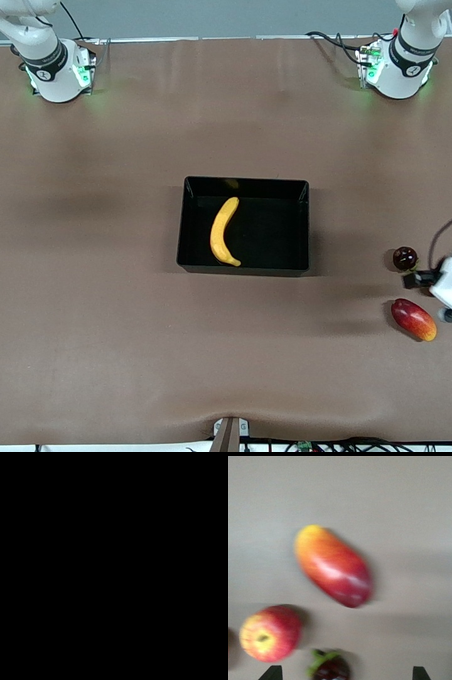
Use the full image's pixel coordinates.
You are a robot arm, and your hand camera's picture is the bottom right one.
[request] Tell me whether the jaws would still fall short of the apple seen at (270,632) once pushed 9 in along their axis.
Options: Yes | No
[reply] No
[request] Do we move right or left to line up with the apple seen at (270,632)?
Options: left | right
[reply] left
